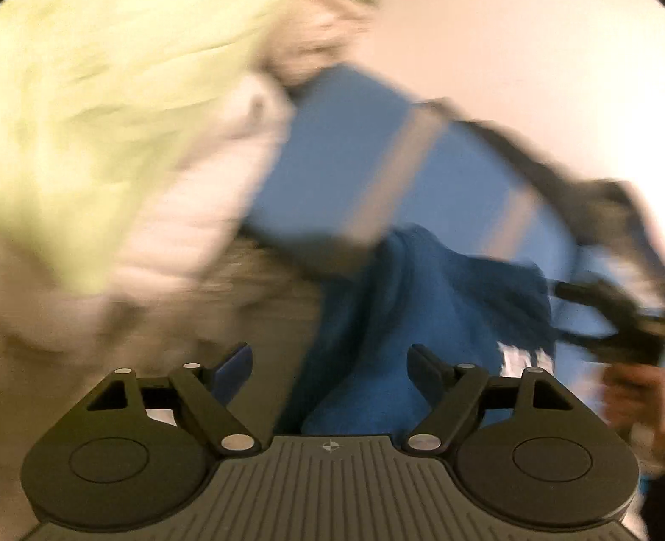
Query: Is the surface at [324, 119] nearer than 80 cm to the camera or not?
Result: Yes
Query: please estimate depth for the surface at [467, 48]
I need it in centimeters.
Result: 59.1 cm
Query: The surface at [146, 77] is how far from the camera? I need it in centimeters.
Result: 12.3 cm
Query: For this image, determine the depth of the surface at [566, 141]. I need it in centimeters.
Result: 60.6 cm
